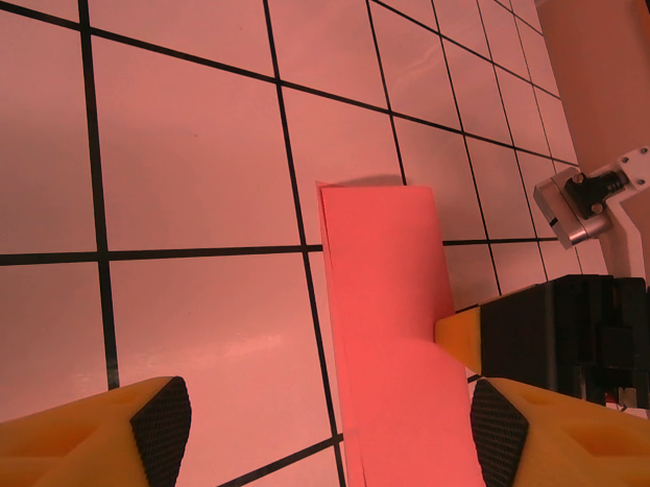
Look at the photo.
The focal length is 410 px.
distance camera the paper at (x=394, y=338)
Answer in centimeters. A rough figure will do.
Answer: Seen from the camera, the paper at (x=394, y=338) lies at a depth of 25 centimetres.
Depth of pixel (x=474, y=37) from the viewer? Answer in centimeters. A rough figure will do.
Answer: The distance between the camera and pixel (x=474, y=37) comes out to 43 centimetres.
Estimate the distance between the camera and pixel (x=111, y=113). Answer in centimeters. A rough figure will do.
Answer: The distance between the camera and pixel (x=111, y=113) comes out to 18 centimetres.
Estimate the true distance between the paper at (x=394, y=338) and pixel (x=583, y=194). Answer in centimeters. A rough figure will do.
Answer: The paper at (x=394, y=338) and pixel (x=583, y=194) sit about 13 centimetres from each other.
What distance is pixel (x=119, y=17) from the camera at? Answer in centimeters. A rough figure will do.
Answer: In this image, the depth of pixel (x=119, y=17) is roughly 19 centimetres.
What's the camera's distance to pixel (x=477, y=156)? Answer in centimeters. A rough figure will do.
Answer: The depth of pixel (x=477, y=156) is 38 centimetres.
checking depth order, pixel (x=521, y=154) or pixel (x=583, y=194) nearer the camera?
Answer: Looking at pixel (x=521, y=154) and pixel (x=583, y=194), what sits nearer the lens is pixel (x=583, y=194).
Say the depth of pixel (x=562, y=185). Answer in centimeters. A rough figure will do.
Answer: Relative to the camera, pixel (x=562, y=185) sits at a depth of 23 centimetres.
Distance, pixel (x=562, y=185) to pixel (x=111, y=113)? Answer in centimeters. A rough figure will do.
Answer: Taking depth into account, pixel (x=562, y=185) and pixel (x=111, y=113) are 23 centimetres apart.
